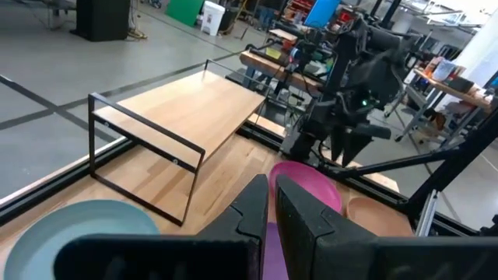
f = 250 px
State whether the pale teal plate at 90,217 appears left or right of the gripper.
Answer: Left, that's it.
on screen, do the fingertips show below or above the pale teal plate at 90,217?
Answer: The fingertips appear above the pale teal plate at 90,217 in the image.
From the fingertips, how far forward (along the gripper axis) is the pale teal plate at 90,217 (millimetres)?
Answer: 243 mm.
